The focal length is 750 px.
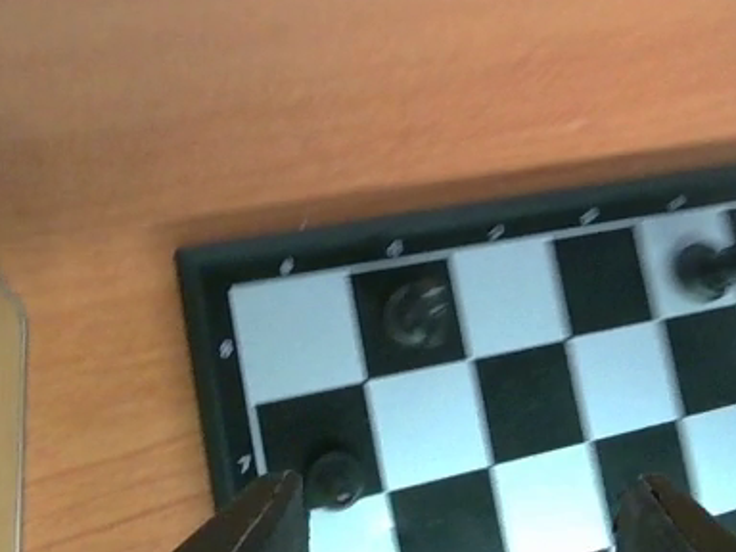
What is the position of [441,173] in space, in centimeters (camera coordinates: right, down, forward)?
(2.4, -3.4, 24.4)

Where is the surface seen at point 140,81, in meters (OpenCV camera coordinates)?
(-0.069, -0.059, 0.235)

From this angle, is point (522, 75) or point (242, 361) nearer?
point (242, 361)

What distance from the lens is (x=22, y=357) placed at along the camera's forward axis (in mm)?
219

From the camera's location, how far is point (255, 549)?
7.9 centimetres

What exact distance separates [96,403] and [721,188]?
0.675 feet

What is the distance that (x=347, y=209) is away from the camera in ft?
0.783

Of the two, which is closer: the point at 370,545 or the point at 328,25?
the point at 370,545

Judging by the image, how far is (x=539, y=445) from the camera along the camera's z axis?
221 mm

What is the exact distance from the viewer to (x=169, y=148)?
0.234m

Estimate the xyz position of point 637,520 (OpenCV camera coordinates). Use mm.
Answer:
(33, 30, 89)

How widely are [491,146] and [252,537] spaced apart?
0.621 feet

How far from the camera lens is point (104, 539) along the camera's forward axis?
0.219m

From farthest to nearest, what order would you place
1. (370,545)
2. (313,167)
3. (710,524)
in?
1. (313,167)
2. (370,545)
3. (710,524)

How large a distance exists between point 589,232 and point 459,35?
0.081 metres

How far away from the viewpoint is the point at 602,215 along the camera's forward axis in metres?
0.232

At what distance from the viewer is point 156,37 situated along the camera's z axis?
23.7 cm

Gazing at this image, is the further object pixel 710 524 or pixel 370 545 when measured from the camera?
pixel 370 545

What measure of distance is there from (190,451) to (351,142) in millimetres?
105

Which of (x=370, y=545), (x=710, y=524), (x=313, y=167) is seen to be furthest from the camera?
(x=313, y=167)

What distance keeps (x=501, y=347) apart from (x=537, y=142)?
7.4 cm

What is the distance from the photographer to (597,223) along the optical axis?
0.758ft

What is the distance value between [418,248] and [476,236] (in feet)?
0.060
